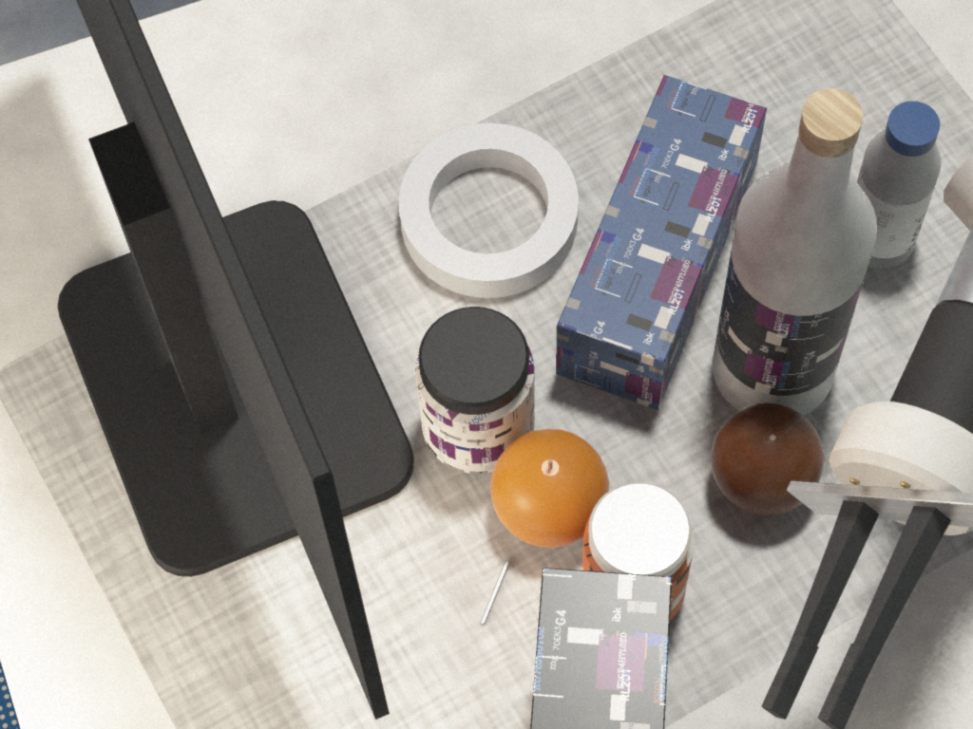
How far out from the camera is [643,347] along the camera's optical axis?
1275 mm

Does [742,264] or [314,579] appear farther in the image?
[314,579]

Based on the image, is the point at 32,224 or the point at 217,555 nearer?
the point at 217,555

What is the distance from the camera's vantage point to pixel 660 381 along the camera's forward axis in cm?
129.5

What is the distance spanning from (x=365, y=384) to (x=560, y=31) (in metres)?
0.291

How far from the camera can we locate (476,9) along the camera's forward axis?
1461 millimetres

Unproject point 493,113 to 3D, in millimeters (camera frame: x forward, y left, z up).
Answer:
(1427, -5, 166)

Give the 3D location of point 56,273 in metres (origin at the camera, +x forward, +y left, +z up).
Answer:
(1.385, 0.275, 0.058)

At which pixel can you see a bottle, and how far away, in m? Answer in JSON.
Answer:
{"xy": [796, 266], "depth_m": 1.153}

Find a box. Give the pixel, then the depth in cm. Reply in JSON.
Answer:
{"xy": [659, 242], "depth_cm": 130.3}

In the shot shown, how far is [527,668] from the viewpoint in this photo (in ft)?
4.164

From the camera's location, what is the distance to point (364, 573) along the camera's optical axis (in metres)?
1.296

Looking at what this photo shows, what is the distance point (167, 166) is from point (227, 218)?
1.381 ft

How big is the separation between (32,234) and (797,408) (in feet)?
1.643

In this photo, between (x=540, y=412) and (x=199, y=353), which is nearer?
(x=199, y=353)

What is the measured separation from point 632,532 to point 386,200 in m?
0.320

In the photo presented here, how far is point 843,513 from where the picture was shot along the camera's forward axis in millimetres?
1049

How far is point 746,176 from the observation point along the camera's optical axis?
1.363m

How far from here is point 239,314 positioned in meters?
0.852
